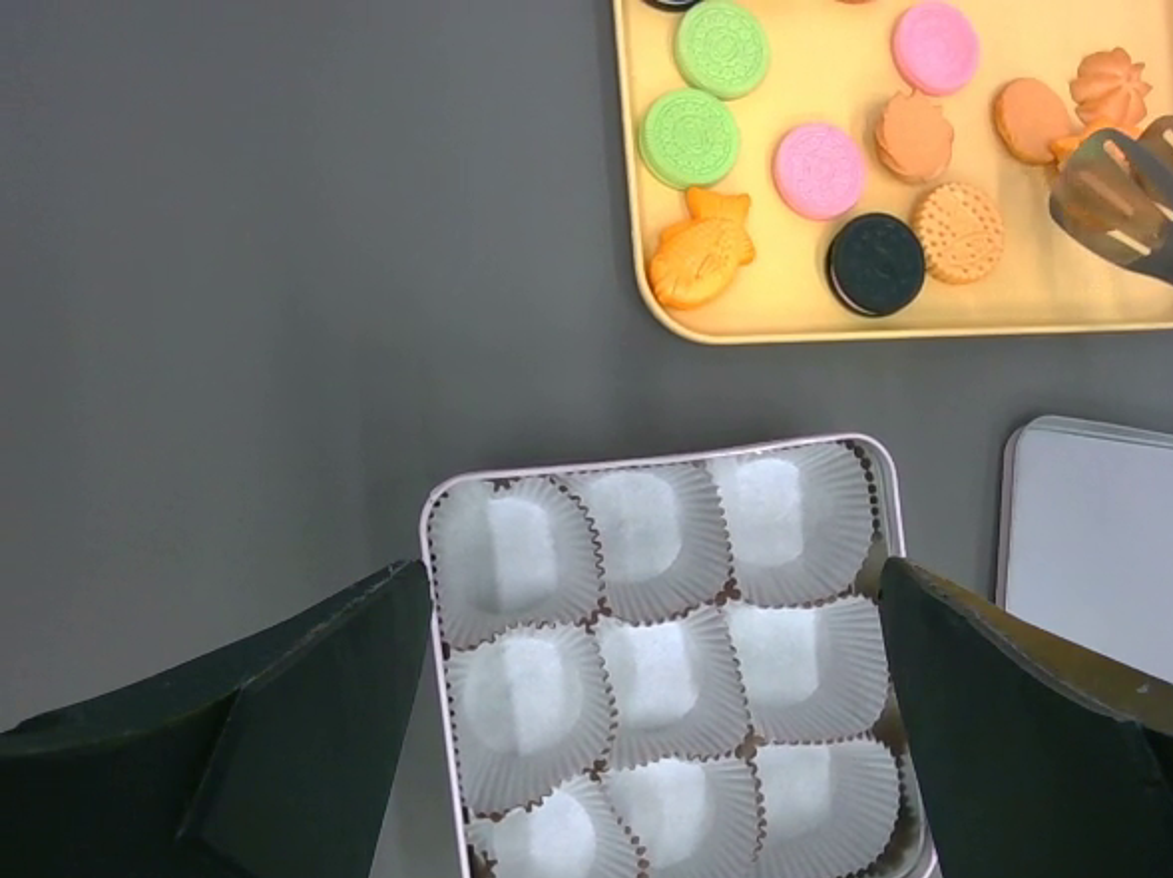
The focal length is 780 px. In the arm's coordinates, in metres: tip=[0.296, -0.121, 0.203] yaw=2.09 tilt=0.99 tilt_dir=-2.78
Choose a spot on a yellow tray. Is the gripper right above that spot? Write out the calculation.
Yellow tray: pixel (833, 74)
Spot straight below the gripper: (560, 566)
Error right in the picture ≈ 0.127 m
Error up in the picture ≈ 0.229 m
Picture right, in the arm's axes = (cos(yaw), sin(yaw)) = (cos(2.09), sin(2.09)) = (-0.496, 0.868)
Picture up, in the arm's axes = (-sin(yaw), cos(yaw)) = (-0.868, -0.496)
Move = error right * picture right + error up * picture up = 0.127 * (-0.496, 0.868) + 0.229 * (-0.868, -0.496) = (-0.262, -0.003) m
New position = tip + move = (0.296, -0.121) + (-0.262, -0.003) = (0.034, -0.124) m
Distance to move = sqrt((-0.262)^2 + (-0.003)^2) = 0.262 m
Lined up (within 0.02 m)? 0.262 >= 0.02, so no
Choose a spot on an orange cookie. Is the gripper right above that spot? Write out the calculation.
Orange cookie: pixel (958, 223)
Spot straight below the gripper: (560, 566)
Error right in the picture ≈ 0.185 m
Error up in the picture ≈ 0.159 m
Picture right, in the arm's axes = (cos(yaw), sin(yaw)) = (cos(2.09), sin(2.09)) = (-0.496, 0.868)
Picture up, in the arm's axes = (-sin(yaw), cos(yaw)) = (-0.868, -0.496)
Move = error right * picture right + error up * picture up = 0.185 * (-0.496, 0.868) + 0.159 * (-0.868, -0.496) = (-0.230, 0.082) m
New position = tip + move = (0.296, -0.121) + (-0.230, 0.082) = (0.066, -0.039) m
Distance to move = sqrt((-0.230)^2 + 0.082^2) = 0.244 m
Lined up (within 0.02 m)? 0.244 >= 0.02, so no
